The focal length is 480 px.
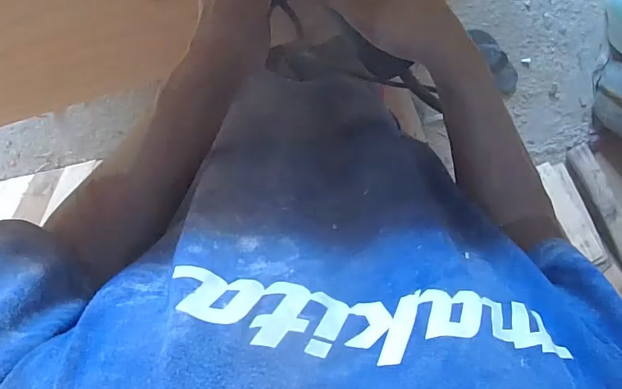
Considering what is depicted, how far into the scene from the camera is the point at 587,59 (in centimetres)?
145.9

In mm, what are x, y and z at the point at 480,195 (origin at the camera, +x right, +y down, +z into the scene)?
(143, 5, 385)

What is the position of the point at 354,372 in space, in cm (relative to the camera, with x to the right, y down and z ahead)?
(2.3, 8.5, 21.7)

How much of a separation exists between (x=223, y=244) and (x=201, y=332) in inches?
2.69

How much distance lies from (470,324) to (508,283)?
0.071 metres

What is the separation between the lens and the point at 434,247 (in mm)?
294

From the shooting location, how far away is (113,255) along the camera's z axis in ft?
1.143

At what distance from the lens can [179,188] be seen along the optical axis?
1.195 feet

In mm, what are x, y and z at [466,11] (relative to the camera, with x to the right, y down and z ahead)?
(497, -529, 1342)

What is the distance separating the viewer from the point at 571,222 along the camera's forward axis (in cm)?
153.2

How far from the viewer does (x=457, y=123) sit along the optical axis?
14.55 inches

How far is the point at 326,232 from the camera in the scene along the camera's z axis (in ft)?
1.002

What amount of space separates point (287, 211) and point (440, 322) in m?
0.125

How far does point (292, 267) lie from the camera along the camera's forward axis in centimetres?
26.7

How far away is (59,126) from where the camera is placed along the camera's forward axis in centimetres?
134.3
